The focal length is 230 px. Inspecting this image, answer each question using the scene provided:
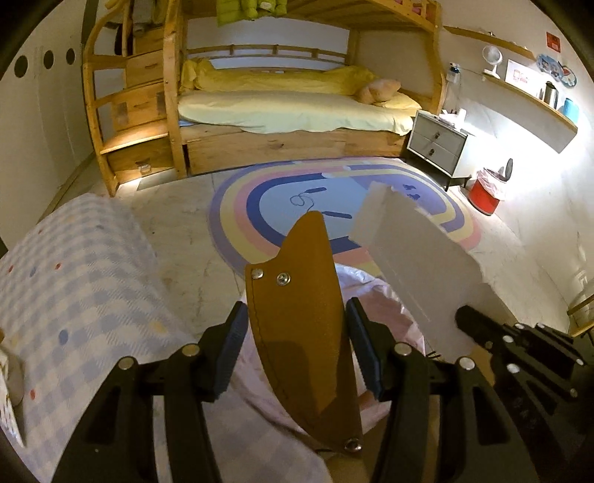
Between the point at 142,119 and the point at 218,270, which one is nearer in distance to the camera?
the point at 218,270

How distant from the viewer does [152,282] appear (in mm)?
222

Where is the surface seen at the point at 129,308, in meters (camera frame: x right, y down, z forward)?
(-0.136, 0.046, 0.146)

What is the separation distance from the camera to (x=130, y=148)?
0.93 metres

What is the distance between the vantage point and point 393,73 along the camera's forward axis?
1600 mm

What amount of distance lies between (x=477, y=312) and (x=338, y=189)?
1.03m

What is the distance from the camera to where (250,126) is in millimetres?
1005

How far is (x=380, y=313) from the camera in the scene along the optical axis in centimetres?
35.5

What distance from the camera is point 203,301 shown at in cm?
61.0

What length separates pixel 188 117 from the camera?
0.86 metres

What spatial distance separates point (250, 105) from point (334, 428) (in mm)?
1214

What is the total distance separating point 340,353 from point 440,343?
0.10 metres

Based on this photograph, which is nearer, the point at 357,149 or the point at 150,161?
the point at 150,161

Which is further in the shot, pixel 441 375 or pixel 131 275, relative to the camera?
pixel 131 275

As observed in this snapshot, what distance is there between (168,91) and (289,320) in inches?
45.25

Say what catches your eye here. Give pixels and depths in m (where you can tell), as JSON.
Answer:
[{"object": "bunk bed", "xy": [290, 108], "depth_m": 1.034}, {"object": "brown leather sheath", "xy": [301, 327], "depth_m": 0.111}, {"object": "blue checked cloth", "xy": [82, 282]}, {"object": "red bin", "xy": [482, 192], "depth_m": 1.124}]

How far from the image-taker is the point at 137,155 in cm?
97.9

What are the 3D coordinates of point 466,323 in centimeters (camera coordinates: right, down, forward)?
(11.7, 4.9, 11.9)
